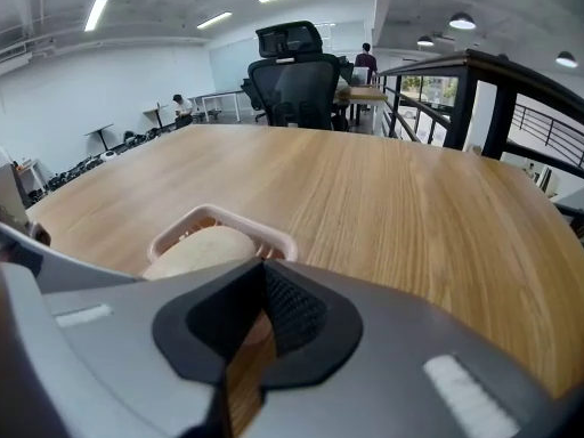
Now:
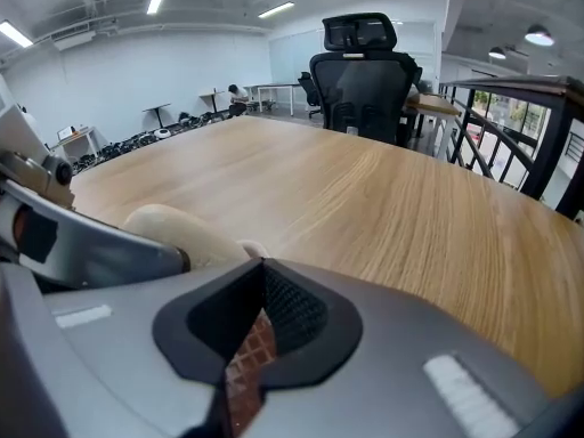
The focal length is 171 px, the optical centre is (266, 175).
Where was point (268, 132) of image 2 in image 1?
[216, 136]
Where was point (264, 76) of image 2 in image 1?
[206, 86]
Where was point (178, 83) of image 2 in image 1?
[119, 101]
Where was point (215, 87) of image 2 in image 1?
[158, 101]
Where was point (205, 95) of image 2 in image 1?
[149, 110]
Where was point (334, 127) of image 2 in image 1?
[277, 124]
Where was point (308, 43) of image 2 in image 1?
[247, 50]
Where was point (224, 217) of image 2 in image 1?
[189, 201]
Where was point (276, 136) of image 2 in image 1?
[223, 138]
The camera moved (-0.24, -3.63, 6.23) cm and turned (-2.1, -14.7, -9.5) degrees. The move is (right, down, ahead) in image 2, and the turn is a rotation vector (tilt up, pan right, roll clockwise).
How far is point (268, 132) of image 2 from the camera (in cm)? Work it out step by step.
In image 1: (216, 136)
Lens distortion: small
Corrected for the turn = (216, 136) rotated by (2.1, 14.7, 9.5) degrees = (268, 127)
Shift in y = 127 - 132 = -5 px, too small to triangulate
Estimated depth ≈ 48.3 cm
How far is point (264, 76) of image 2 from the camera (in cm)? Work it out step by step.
In image 1: (206, 86)
Lens distortion: too large to triangulate
Estimated depth ≈ 585.1 cm
